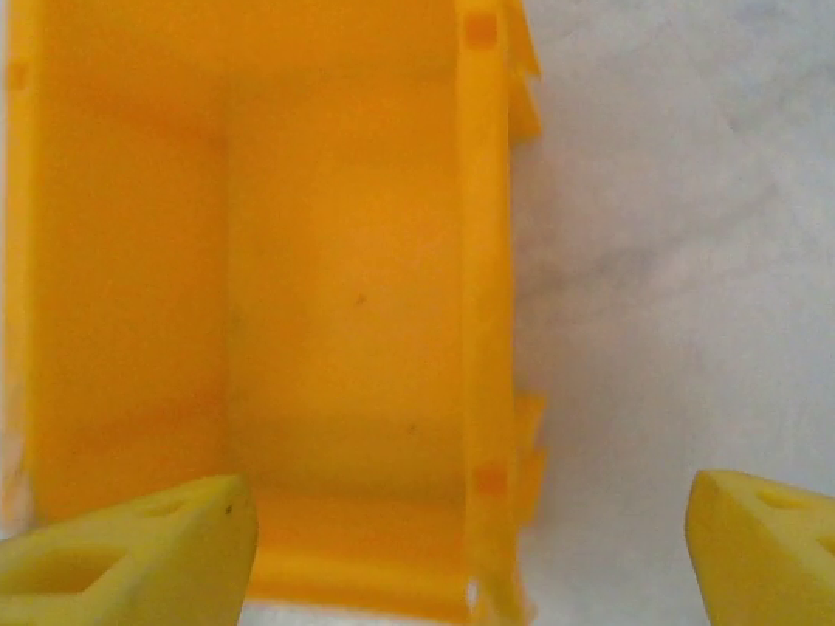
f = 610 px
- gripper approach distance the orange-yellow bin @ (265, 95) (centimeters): 15
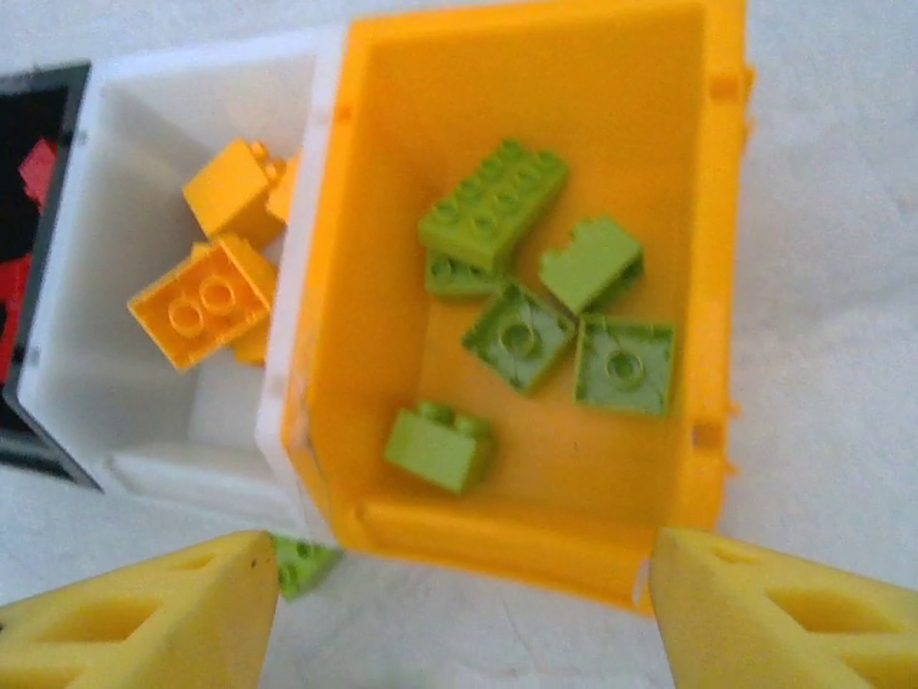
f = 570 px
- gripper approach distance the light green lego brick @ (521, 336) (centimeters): 12
